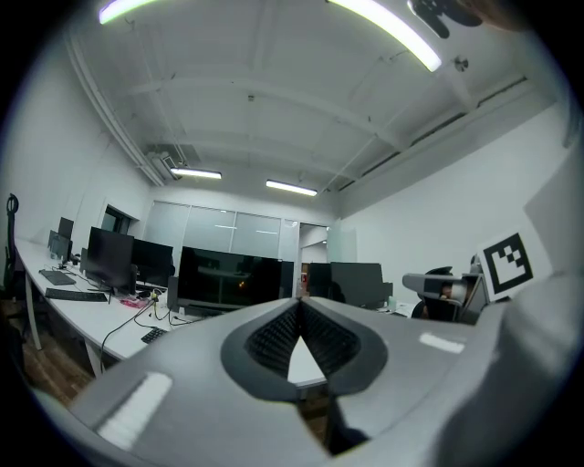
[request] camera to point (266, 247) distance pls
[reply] 318 cm
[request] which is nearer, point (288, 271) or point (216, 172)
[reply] Point (288, 271)
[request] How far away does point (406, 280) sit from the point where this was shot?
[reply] 19 cm
